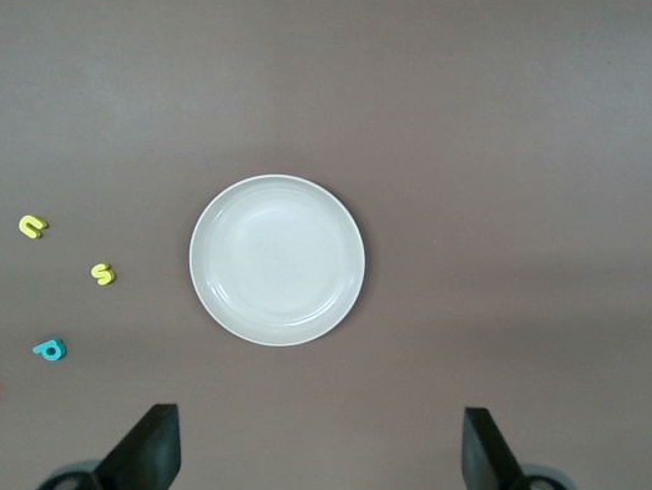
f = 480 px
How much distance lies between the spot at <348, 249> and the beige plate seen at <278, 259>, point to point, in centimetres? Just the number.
8.3

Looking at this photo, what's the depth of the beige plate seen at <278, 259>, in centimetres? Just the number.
56.9

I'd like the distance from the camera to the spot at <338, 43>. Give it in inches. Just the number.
20.8

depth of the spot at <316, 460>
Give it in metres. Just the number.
0.613

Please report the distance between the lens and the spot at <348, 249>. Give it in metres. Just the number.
0.553

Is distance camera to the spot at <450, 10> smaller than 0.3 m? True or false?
false

